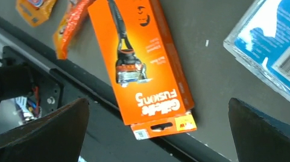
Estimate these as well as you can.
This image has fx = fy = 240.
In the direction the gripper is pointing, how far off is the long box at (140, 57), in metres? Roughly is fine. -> Approx. 0.12 m.
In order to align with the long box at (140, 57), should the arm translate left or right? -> Left.
